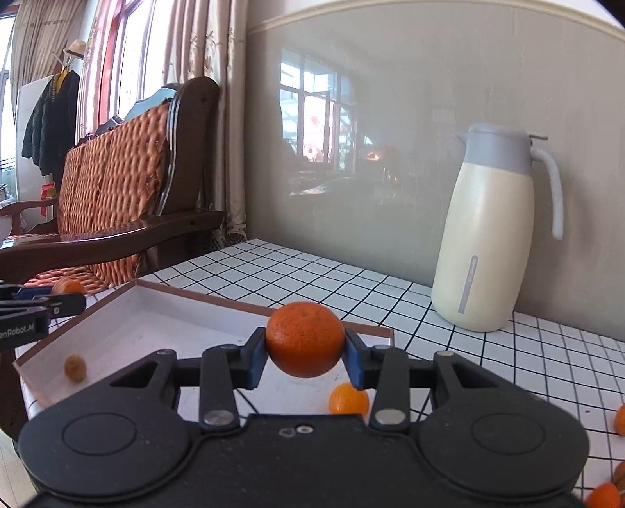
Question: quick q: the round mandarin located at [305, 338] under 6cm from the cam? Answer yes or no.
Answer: no

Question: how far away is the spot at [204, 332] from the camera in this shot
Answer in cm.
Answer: about 33.1cm

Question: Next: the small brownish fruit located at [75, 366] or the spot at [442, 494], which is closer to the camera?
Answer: the spot at [442, 494]

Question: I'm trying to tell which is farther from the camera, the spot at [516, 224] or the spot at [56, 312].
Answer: the spot at [516, 224]

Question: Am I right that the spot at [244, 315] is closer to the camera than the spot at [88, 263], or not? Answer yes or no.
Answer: yes

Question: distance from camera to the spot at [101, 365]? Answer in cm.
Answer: about 25.2cm

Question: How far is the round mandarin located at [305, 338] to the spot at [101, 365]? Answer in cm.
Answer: about 27.1cm

